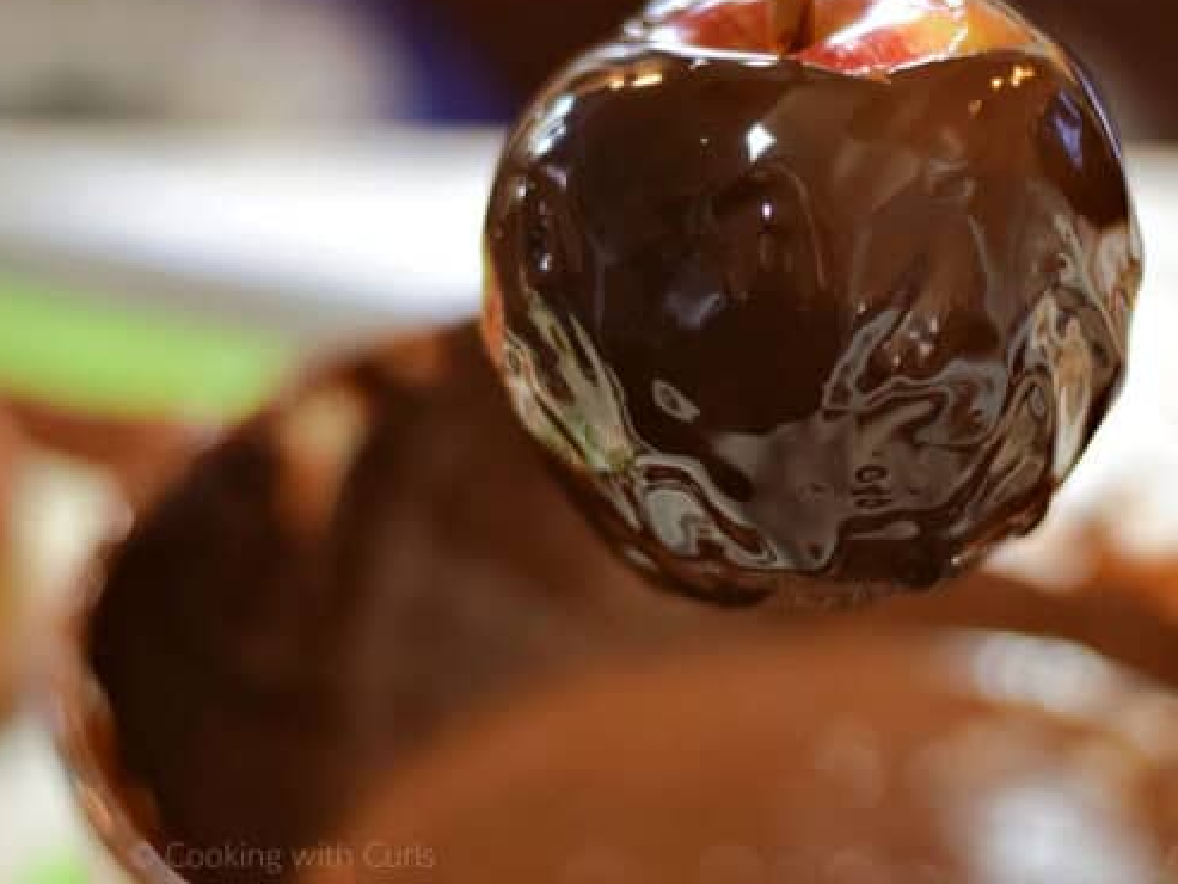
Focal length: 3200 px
estimated depth of the apple @ [813, 283] ... 37.3 centimetres.
